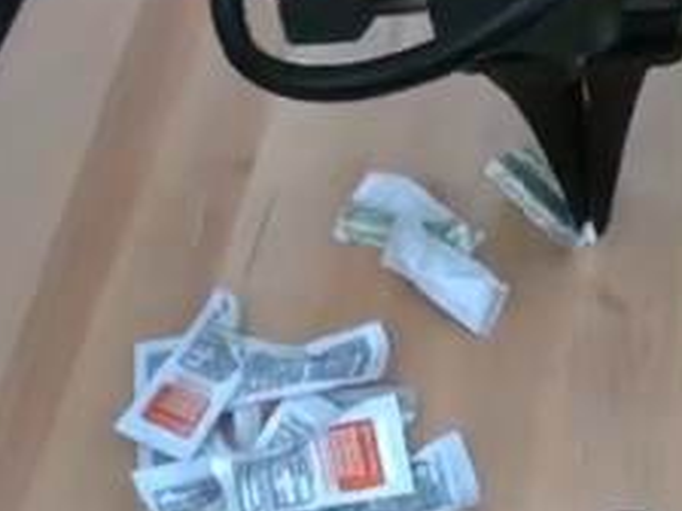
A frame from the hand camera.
From the viewpoint of someone looking back toward the camera, is the white strip packet at pixel 187,393 left of the thin white packet at pixel 342,466?
=> No.
If I exchange the positions of the thin white packet at pixel 342,466 and the white strip packet at pixel 187,393, which way does the white strip packet at pixel 187,393 travel in this photo, right or left?
=> Right.
